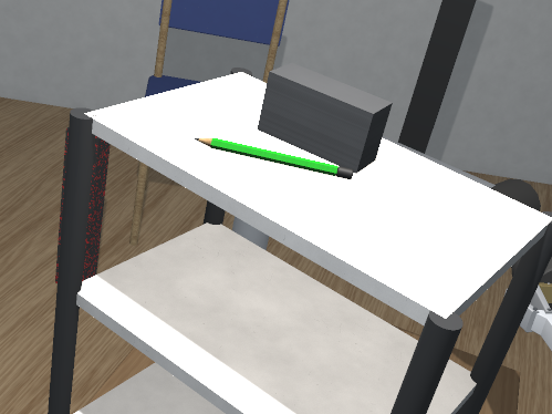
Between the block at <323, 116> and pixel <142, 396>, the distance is 40.1 centimetres.
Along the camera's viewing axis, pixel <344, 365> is 69.3 centimetres out.
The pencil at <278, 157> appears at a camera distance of 61.4 centimetres.
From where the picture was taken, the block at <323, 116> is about 62.9 centimetres away.
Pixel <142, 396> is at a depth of 84.9 centimetres.
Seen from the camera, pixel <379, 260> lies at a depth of 52.3 centimetres.
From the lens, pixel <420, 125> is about 250.2 centimetres away.
